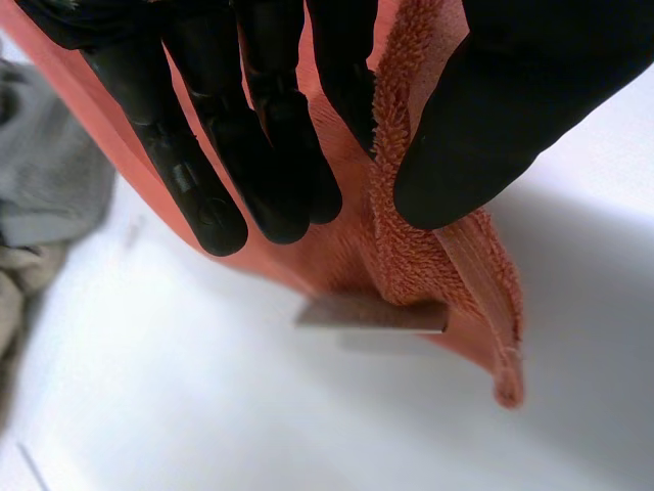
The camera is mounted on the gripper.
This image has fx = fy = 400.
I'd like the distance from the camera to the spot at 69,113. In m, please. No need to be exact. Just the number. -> 0.31
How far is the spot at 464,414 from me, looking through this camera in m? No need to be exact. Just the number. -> 0.16
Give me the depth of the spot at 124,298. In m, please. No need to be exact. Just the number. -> 0.26
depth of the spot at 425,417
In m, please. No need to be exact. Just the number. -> 0.17
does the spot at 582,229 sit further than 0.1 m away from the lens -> yes
